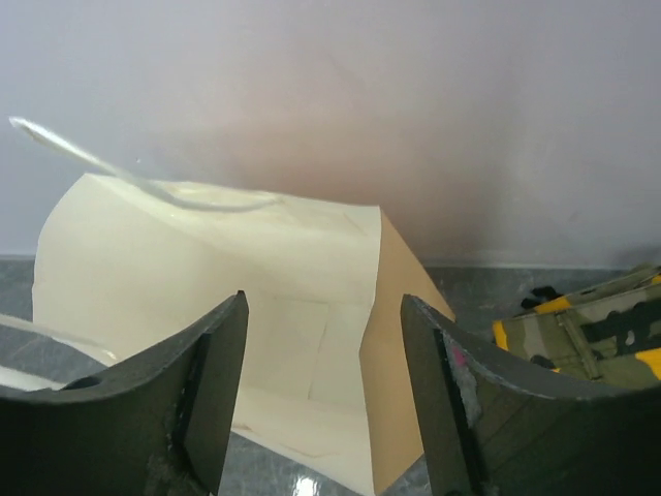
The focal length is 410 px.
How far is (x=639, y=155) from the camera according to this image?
0.863ft

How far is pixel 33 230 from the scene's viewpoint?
0.578m

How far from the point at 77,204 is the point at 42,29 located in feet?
0.358

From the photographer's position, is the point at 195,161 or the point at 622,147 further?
the point at 195,161

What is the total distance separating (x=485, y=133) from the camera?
10.57 inches

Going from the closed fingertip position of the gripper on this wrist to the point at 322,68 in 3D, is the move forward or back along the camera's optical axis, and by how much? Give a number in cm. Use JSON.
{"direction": "forward", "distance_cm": 9.3}

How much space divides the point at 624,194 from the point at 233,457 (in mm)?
435

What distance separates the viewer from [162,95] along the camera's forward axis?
285mm

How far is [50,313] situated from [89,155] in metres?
0.202

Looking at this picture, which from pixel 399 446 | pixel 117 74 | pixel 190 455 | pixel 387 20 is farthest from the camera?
pixel 117 74

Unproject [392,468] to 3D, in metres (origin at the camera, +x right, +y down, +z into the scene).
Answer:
(0.025, 0.086, 0.157)

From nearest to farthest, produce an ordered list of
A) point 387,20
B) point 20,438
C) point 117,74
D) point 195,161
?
1. point 20,438
2. point 387,20
3. point 117,74
4. point 195,161

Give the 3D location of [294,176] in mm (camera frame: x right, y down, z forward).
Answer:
(-29, -63, 350)

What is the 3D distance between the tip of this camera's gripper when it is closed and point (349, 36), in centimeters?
15.5

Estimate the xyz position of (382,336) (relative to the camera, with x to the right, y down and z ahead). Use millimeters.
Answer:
(22, 36, 167)

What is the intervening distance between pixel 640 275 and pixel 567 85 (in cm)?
20.6

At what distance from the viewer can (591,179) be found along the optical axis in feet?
0.956

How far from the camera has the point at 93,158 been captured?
373 mm

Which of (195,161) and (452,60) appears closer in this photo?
(452,60)

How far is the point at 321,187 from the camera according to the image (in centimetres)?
36.1

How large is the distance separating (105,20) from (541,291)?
41.1 cm

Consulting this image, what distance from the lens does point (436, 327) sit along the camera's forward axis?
0.351 feet

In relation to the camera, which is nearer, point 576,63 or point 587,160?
point 576,63

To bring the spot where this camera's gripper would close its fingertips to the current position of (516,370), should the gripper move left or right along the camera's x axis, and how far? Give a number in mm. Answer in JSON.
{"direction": "right", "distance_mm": 39}

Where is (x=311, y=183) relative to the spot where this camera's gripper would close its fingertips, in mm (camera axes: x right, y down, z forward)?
(-13, -78, 208)

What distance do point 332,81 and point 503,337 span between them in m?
0.248

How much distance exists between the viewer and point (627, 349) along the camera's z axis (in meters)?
0.319
